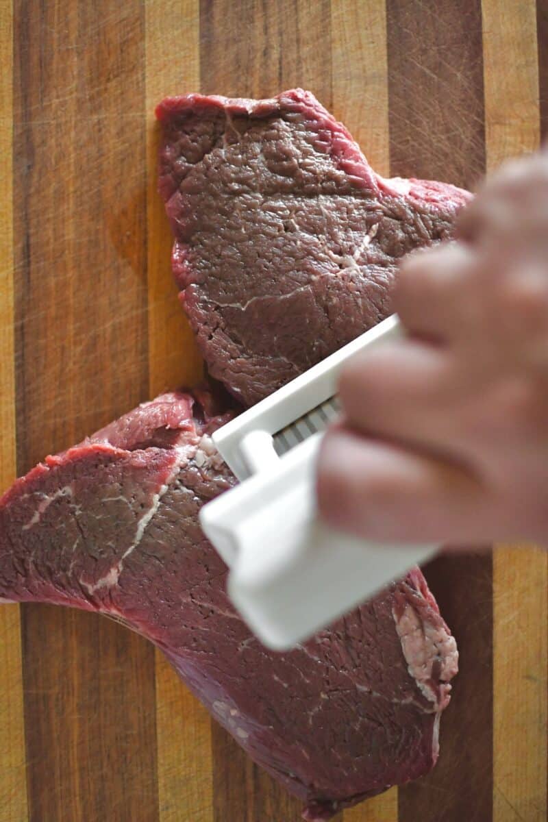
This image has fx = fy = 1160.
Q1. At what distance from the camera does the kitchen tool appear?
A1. 430 mm

